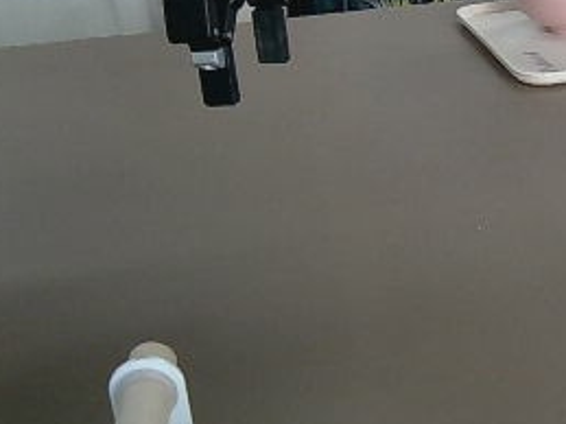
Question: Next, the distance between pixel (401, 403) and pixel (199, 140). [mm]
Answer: Just about 459 mm.

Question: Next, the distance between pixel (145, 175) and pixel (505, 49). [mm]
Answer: Just about 440 mm.

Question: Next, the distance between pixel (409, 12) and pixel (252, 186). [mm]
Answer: Just about 553 mm.

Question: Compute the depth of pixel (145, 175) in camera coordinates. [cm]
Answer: It's 89.0 cm away.

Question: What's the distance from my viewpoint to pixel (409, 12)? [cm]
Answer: That's 129.9 cm.

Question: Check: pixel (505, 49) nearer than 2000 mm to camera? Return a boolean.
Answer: true

